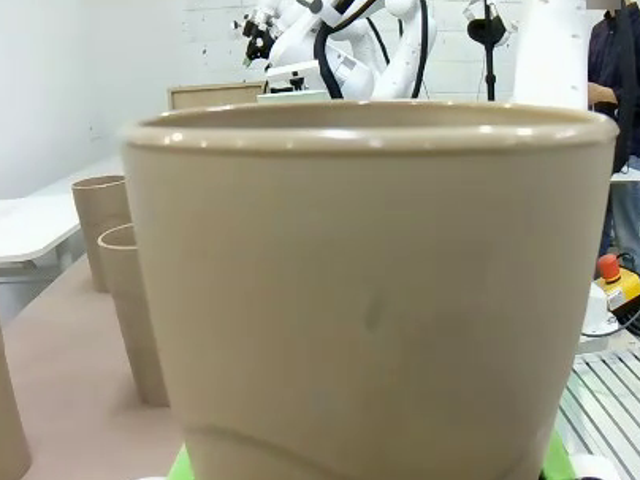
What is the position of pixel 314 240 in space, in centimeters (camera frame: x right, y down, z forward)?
(-0.1, 0.0, 6.6)

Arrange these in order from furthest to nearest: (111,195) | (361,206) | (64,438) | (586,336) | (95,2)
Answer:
(95,2) > (586,336) > (111,195) > (64,438) > (361,206)

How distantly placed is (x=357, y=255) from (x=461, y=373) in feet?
0.073

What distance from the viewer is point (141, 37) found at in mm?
3264

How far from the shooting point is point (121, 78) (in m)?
3.317

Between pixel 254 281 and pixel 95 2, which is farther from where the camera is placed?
pixel 95 2

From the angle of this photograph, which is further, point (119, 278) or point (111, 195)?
point (111, 195)

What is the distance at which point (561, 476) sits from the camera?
101 millimetres

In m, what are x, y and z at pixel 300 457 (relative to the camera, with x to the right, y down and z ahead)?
(-0.003, 0.031, 0.078)

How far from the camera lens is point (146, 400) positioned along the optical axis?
515mm

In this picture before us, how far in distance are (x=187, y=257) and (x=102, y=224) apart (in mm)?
744

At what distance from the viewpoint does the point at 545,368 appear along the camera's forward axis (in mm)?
81

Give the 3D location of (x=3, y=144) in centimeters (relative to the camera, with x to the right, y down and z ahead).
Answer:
(-134.5, -40.9, 217.5)

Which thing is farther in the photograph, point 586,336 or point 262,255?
point 586,336

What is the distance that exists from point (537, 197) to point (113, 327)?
2.254 ft

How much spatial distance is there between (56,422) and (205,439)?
1.557 ft

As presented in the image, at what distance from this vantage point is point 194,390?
0.275 feet

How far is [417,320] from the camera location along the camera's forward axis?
0.069 meters

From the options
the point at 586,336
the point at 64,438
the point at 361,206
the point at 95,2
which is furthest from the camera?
the point at 95,2

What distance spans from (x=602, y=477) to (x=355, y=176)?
8.3cm

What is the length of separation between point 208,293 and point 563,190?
4.8 cm

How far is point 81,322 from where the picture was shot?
2.298ft

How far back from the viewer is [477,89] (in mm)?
3401
